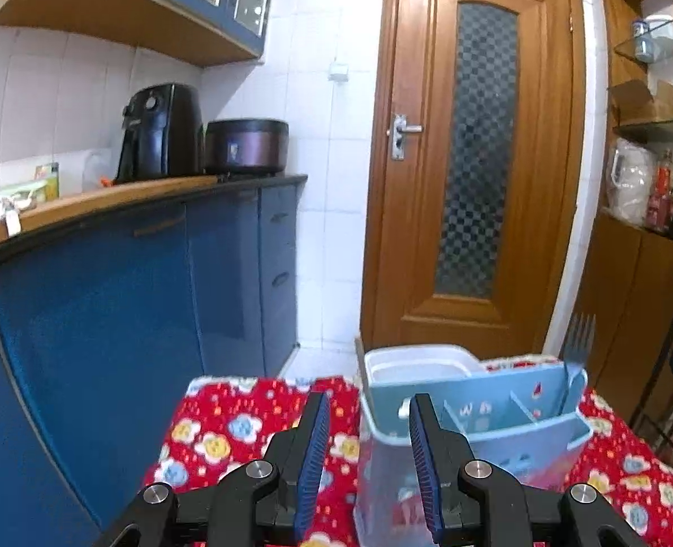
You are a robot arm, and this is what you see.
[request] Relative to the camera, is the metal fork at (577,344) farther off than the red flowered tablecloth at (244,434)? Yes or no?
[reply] No.
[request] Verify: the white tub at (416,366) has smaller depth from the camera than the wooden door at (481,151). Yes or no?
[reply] Yes.
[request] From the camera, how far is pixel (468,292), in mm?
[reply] 1405 mm.
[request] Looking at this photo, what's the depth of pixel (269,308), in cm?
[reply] 123.6 cm.
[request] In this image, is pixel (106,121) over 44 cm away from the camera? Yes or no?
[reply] Yes.
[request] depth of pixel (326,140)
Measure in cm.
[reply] 135.2 cm.
